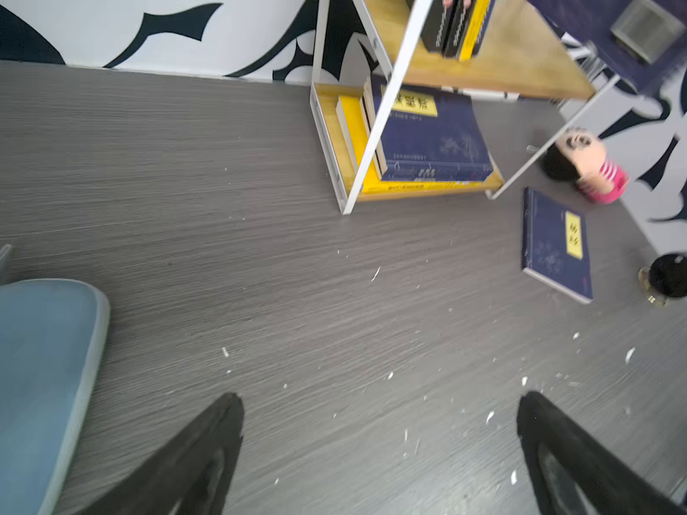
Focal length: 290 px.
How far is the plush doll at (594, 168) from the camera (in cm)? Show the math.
Real size ~ 16.9 cm
Edge pixels: (553, 145), (625, 186)
Size in pixels = sqrt((625 - 553)**2 + (186 - 145)**2) = 83 px
Depth = focal length * real size / size in pixels = 290 * 16.9 / 83 = 59.0 cm
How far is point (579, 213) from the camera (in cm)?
57.5
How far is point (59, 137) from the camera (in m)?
0.319
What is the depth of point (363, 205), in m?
0.423
